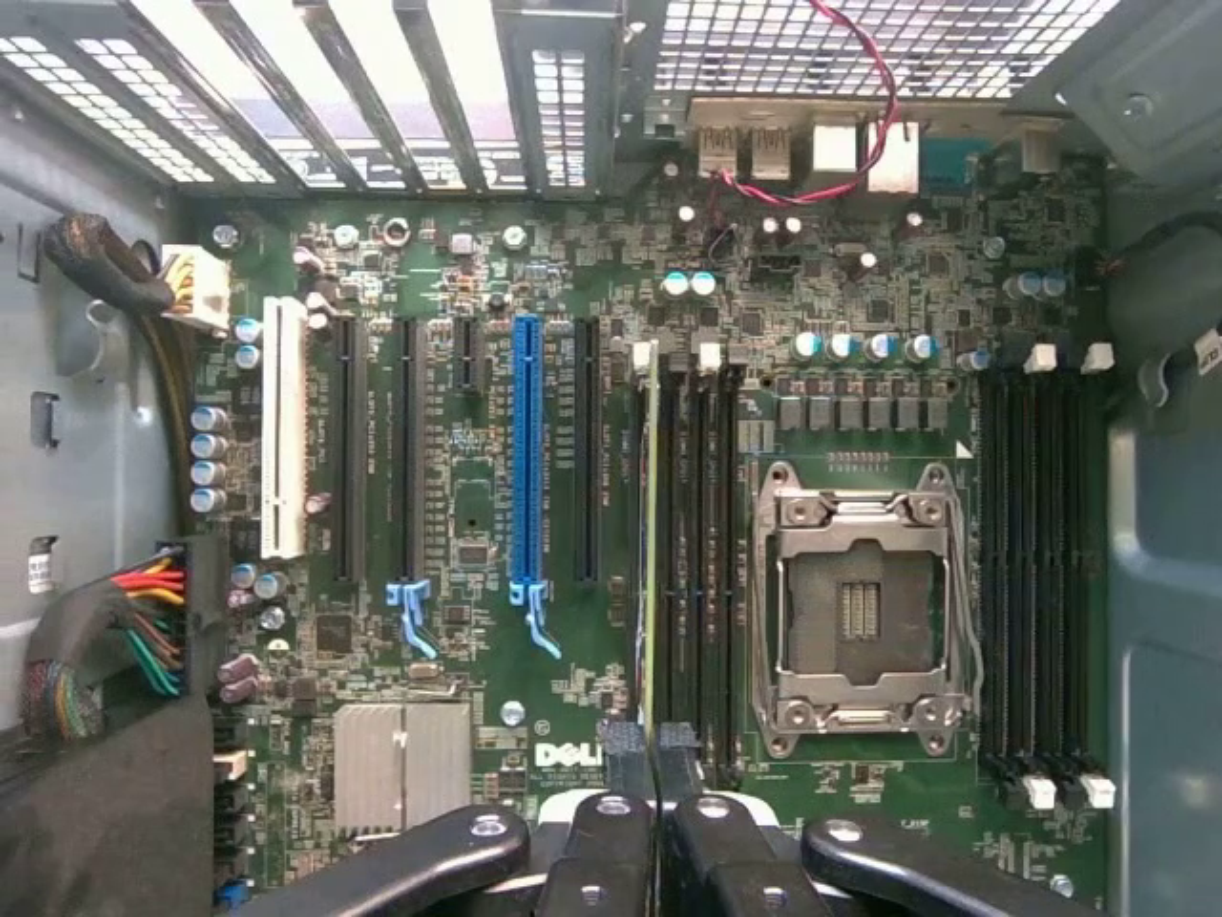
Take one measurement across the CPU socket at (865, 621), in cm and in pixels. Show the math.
Real size ≈ 8.3 cm
Edge pixels: (865, 491), (865, 732)
Size in the image = 732 - 491 = 241 px
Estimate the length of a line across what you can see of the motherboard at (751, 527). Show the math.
Real size ≈ 31.7 cm
Edge pixels: (201, 527), (1102, 527)
Size in the image = 1102 - 201 = 901 px
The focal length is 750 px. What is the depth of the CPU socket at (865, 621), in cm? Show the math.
Depth = focal length · real size / size in the image = 750 · 8.3 / 241 = 25.8 cm
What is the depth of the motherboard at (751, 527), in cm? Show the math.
Depth = focal length · real size / size in the image = 750 · 31.7 / 901 = 26.4 cm
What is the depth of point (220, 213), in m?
0.258
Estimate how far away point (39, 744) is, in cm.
18.3
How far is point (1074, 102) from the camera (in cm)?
21.8
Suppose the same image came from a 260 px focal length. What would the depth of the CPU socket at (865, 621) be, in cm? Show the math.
Depth = focal length · real size / size in the image = 260 · 8.3 / 241 = 9.0 cm
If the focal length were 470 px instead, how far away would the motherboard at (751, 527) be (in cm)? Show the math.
Depth = focal length · real size / size in the image = 470 · 31.7 / 901 = 16.5 cm
